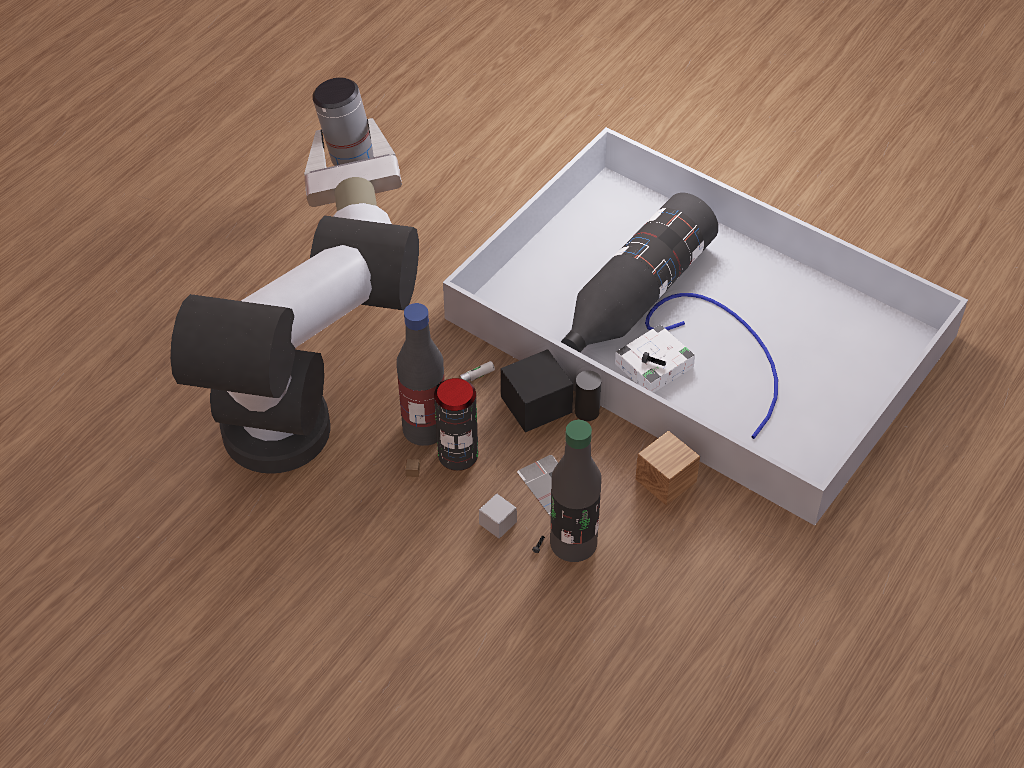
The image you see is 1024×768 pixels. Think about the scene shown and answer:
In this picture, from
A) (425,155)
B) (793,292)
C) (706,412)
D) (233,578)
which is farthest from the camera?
(425,155)

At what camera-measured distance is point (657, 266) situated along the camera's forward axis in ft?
7.218

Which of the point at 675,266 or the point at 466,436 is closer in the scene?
the point at 466,436

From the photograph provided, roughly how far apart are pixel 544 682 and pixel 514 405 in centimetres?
40.4

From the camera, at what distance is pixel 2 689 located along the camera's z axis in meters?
1.874

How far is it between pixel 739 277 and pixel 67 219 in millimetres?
1007

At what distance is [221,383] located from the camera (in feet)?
6.066

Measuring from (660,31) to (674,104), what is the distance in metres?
0.187

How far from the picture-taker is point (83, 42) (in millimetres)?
2650

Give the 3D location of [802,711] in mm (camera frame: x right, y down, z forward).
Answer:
(340, 383, 1850)

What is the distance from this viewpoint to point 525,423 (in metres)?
2.100

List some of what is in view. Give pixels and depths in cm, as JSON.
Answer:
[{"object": "block", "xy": [667, 467], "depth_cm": 200.8}]

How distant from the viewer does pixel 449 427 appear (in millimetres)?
2003

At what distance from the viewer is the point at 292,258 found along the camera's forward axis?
2326 millimetres

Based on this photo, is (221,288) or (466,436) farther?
(221,288)

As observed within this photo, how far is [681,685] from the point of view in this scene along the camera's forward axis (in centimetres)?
187.3

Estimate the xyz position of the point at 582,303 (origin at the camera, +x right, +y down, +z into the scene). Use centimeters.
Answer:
(9.7, -11.0, 216.7)

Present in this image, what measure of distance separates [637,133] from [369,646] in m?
0.996
